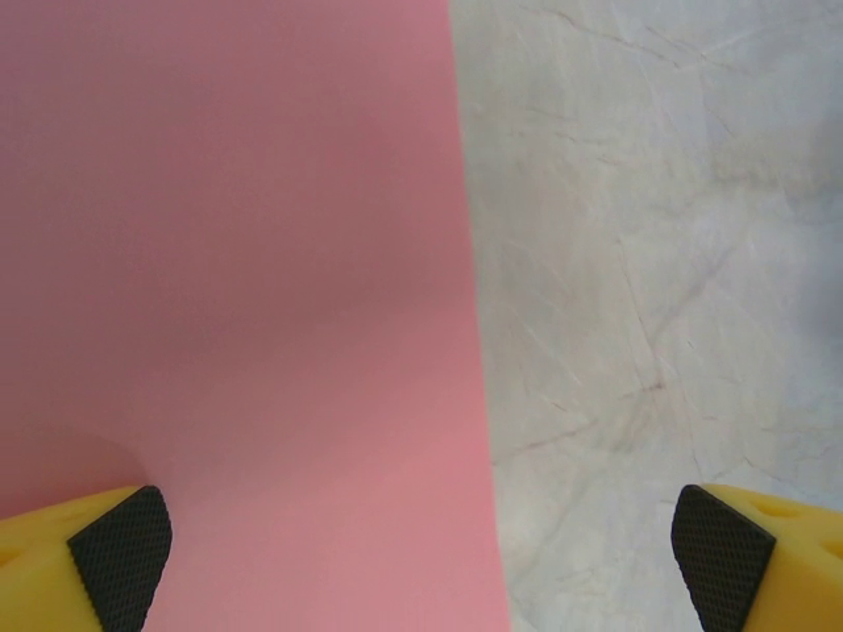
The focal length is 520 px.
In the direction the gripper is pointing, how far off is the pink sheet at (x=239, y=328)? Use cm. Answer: around 2.3 cm
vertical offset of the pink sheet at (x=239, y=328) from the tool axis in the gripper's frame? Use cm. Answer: up 2.5 cm
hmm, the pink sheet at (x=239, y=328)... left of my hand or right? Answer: left
